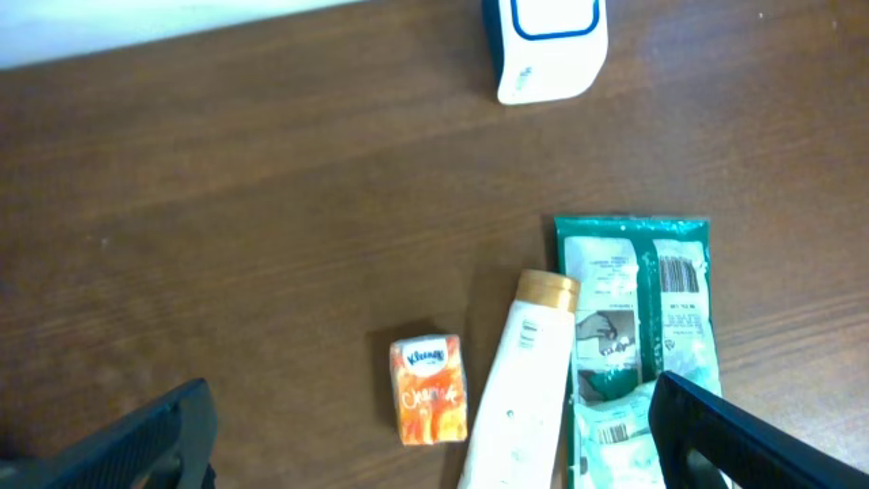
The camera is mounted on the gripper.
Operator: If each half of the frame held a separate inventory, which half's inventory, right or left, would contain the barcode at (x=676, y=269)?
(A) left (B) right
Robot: (B)
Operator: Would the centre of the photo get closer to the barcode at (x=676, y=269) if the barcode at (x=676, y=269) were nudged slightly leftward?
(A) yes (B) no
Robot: (A)
